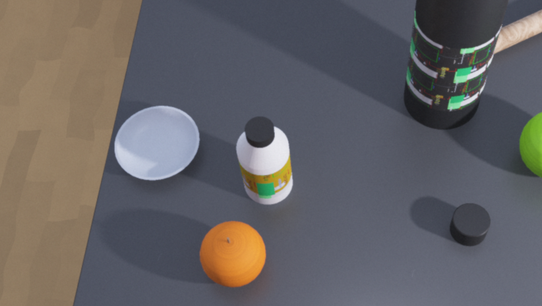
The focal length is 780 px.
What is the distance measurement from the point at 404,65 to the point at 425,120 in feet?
0.294

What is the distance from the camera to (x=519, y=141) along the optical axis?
0.855 m

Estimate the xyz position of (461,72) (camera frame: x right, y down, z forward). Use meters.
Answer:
(0.197, -0.084, 0.808)

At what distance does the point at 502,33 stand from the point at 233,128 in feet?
1.121

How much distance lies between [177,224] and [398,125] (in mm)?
281

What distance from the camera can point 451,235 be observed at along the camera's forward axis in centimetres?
83.9

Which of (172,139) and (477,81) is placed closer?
(477,81)

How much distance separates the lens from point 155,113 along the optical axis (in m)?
0.933

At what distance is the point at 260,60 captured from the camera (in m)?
0.976

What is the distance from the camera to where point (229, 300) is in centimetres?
82.5

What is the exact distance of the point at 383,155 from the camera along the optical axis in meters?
0.897

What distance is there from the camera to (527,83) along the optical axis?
93.0cm

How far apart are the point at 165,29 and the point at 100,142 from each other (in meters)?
0.738

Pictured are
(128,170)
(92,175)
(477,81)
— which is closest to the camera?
(477,81)

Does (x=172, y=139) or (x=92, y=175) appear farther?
(x=92, y=175)

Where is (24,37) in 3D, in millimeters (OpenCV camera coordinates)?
(-587, -275, 1859)

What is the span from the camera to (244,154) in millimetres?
807

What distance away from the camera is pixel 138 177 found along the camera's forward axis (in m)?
0.886

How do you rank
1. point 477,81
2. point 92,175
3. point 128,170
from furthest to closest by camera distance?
point 92,175 → point 128,170 → point 477,81

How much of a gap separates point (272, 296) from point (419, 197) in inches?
7.77

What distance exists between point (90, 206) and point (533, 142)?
1.037 metres

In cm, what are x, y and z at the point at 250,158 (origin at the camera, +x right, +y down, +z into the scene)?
(-2.1, 0.6, 80.3)

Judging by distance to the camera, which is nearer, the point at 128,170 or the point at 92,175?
the point at 128,170
